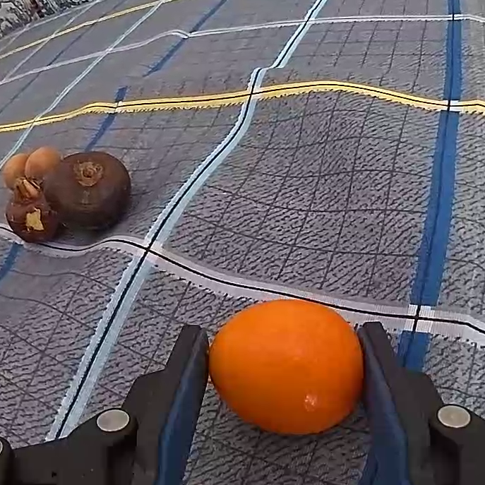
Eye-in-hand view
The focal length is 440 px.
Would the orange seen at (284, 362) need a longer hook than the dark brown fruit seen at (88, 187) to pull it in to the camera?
no
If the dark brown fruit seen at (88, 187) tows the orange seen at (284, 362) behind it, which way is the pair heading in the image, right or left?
left
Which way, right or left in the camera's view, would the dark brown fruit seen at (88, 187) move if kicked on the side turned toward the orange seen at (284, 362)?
left
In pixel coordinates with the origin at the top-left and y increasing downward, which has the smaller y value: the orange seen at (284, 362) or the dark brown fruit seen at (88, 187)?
the dark brown fruit
